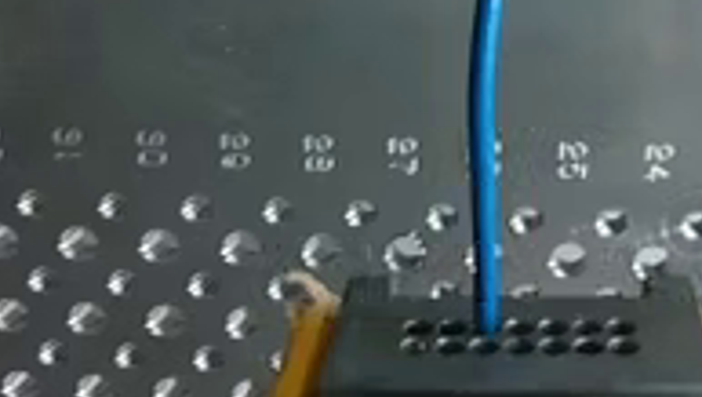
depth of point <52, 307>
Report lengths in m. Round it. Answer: I'd say 0.29 metres.
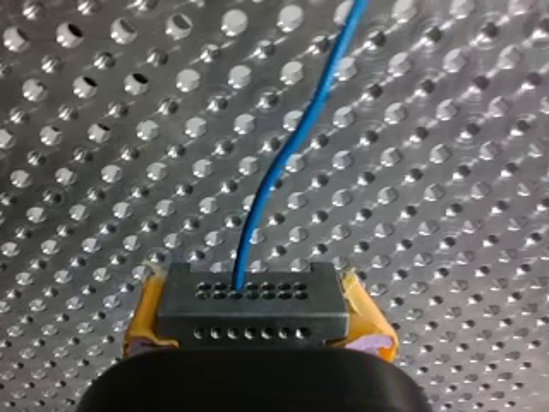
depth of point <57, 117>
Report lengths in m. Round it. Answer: I'd say 0.21 metres.
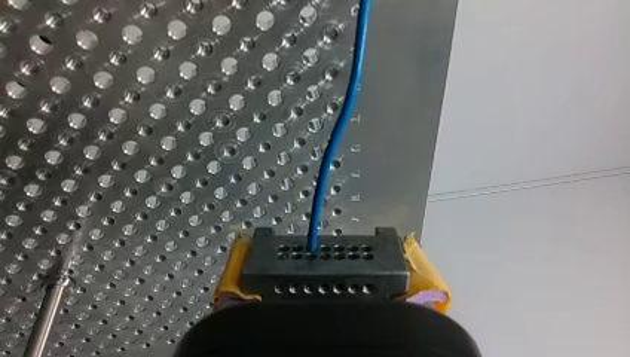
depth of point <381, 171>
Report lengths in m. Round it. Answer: I'd say 0.28 metres.
